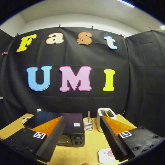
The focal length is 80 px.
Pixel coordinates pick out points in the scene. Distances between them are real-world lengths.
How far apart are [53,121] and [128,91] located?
1.149 meters

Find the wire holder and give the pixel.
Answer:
[88,124]

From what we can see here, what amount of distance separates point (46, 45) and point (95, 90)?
3.022 feet

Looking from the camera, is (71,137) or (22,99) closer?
(71,137)

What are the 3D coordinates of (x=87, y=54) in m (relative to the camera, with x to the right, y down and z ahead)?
(0.059, -0.406, 0.888)

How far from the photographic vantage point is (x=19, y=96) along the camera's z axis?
697 millimetres

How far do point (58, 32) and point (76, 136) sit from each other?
4.230 feet

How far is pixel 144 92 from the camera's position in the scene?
0.772 metres

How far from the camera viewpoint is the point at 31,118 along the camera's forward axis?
0.347m

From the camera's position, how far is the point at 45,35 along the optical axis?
31.19 inches

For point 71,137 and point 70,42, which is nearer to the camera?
point 71,137

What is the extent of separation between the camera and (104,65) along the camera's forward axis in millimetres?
925

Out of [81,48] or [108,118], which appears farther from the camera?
[81,48]

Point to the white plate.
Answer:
(104, 155)

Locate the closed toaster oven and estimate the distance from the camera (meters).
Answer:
(74, 129), 0.291 meters

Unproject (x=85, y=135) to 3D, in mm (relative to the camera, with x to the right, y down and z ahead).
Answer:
(22, 449, 424)

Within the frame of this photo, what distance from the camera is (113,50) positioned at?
96.5cm

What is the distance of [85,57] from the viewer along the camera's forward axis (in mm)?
881

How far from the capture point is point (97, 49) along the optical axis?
916 mm

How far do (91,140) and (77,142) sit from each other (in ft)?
0.633
